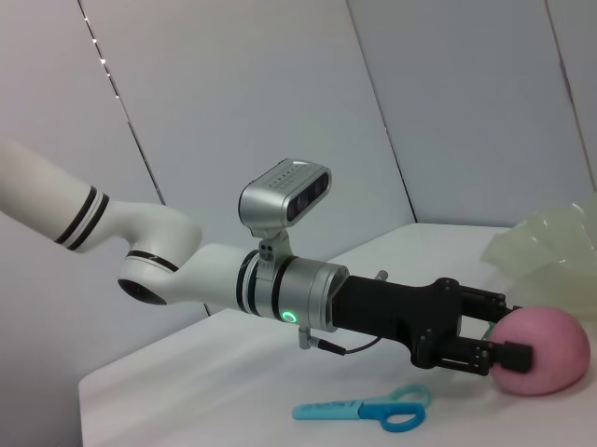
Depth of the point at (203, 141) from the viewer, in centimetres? About 86.0 centimetres
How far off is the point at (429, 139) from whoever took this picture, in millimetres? About 875 millimetres
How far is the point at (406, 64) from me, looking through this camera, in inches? About 33.4 inches
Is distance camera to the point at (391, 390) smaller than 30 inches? Yes
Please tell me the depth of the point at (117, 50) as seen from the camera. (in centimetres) About 80.3 centimetres
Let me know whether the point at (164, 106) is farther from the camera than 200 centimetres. No
